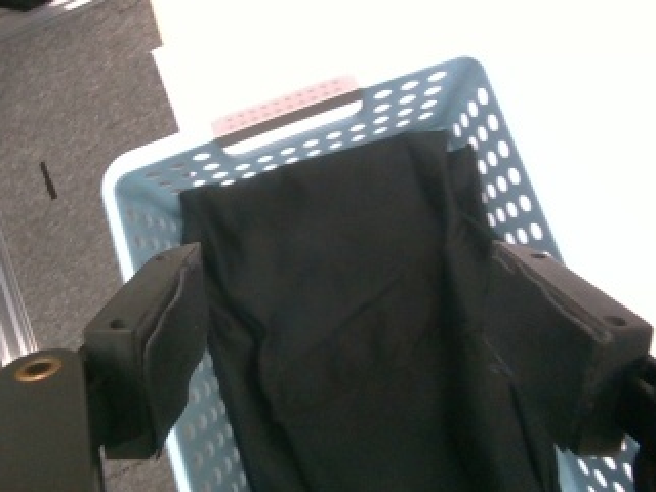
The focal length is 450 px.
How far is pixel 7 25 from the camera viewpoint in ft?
3.29

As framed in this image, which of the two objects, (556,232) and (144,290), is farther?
(556,232)

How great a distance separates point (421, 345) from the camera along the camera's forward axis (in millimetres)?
280

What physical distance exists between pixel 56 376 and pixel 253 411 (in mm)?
221

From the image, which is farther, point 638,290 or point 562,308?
point 638,290

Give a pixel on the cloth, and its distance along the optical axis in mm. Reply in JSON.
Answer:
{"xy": [349, 308], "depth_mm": 276}

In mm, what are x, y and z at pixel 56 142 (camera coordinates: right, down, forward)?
(-618, -235, 970)

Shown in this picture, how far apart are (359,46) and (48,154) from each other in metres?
0.93

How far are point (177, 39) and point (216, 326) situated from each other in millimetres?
212

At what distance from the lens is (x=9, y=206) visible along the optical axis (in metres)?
0.96

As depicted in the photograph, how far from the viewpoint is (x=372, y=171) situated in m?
0.29

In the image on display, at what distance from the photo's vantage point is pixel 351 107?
9.70 inches

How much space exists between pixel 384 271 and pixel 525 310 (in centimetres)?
19.5

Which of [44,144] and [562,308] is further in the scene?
[44,144]

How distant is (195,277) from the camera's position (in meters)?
0.09

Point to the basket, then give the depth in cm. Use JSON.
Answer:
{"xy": [499, 132], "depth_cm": 23.0}

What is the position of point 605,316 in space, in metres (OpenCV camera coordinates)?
(0.043, 0.011, 0.071)

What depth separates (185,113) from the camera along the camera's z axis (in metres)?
0.31

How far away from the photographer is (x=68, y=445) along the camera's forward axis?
0.05 m
